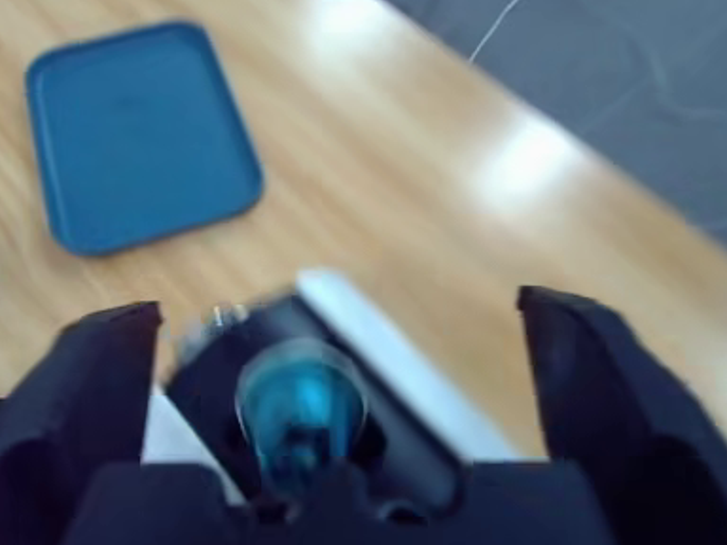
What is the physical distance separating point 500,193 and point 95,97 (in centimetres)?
36.7

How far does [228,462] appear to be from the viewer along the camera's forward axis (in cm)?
14.4

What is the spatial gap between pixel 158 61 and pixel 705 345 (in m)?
0.52

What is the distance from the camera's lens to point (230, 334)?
0.532 ft

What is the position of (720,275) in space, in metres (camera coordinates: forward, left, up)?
(0.449, -0.276, -0.003)

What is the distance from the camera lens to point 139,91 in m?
0.52

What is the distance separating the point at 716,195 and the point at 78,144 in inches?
61.13

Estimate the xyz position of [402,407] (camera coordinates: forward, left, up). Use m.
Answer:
(0.152, -0.011, -0.037)

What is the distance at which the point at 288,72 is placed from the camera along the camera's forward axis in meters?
0.55

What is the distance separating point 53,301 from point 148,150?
0.15 m

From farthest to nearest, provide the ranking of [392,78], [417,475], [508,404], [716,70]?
[716,70]
[392,78]
[508,404]
[417,475]

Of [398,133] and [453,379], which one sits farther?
[398,133]

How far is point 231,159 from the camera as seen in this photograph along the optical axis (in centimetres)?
48.2

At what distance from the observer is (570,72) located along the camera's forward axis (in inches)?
68.84

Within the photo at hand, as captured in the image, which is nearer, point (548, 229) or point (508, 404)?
point (508, 404)

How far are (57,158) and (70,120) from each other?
0.04 m

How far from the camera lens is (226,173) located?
47.4 centimetres

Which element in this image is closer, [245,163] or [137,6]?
[245,163]

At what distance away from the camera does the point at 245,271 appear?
1.407 ft

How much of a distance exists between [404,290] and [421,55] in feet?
0.85

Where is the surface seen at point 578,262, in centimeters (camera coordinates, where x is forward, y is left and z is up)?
(44.9, -16.7, 0.7)

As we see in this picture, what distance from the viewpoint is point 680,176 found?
1551 millimetres

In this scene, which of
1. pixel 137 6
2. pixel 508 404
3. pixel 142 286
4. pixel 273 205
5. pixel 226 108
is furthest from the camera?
pixel 137 6
